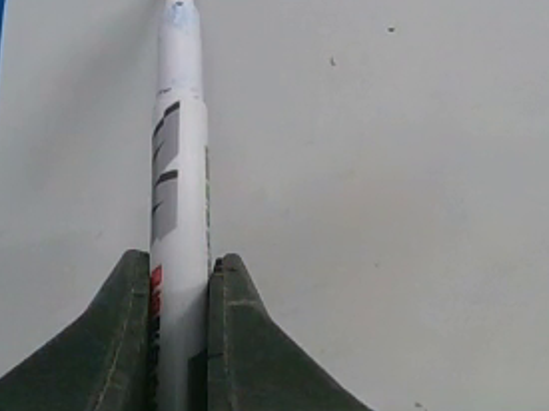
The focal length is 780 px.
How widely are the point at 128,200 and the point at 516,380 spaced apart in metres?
0.14

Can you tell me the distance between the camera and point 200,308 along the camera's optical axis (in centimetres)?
11.9

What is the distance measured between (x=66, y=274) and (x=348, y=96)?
0.260 feet

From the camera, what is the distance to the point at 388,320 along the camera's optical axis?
0.23 meters

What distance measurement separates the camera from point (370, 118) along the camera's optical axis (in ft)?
0.61

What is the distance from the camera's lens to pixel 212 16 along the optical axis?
0.16 metres

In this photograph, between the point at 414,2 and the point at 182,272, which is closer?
the point at 182,272

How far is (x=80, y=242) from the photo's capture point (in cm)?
18.3

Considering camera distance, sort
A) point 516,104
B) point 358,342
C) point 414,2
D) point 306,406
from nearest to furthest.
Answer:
1. point 306,406
2. point 414,2
3. point 516,104
4. point 358,342

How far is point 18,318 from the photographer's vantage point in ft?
0.62

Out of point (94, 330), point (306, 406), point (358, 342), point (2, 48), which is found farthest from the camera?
point (358, 342)

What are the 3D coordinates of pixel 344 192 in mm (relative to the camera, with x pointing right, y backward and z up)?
(17, -197, 3)

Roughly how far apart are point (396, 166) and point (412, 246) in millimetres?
27

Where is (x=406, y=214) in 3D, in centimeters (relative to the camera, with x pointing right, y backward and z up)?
(3.4, -20.6, -0.2)

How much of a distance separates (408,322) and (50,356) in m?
0.15

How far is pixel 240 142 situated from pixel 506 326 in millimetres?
110

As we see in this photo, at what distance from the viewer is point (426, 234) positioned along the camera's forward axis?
0.21 metres

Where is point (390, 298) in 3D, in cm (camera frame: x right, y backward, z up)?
(3.2, -22.1, -2.6)

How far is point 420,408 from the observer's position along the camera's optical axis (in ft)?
0.82

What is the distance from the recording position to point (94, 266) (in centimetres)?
18.8

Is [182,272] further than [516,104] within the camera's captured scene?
No

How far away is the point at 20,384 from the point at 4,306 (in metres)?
0.11
